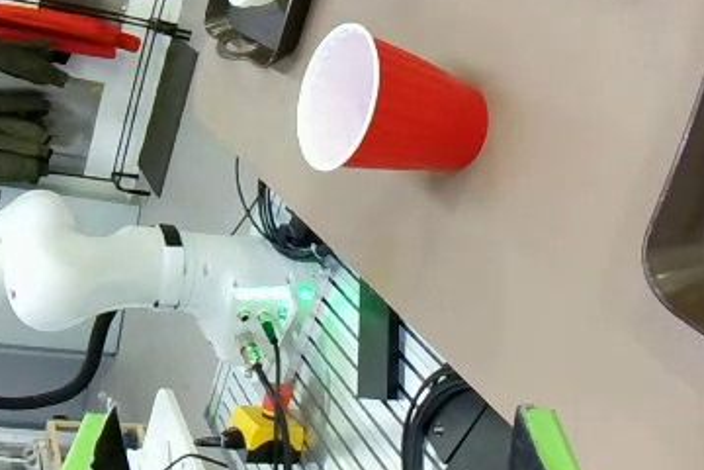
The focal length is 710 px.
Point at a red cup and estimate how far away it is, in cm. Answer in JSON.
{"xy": [380, 108], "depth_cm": 41.9}
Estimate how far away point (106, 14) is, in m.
3.603
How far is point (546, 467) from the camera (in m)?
0.108
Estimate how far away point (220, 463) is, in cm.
102.4
